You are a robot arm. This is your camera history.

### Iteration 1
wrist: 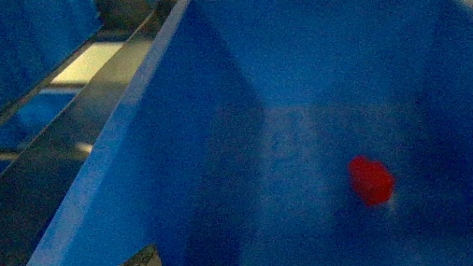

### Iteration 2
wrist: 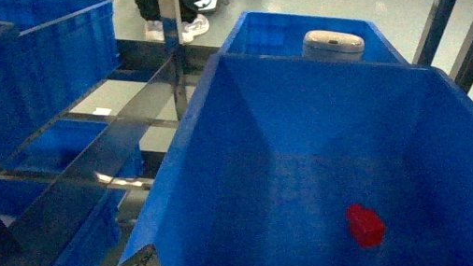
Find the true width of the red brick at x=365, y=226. I'd estimate 5 cm.
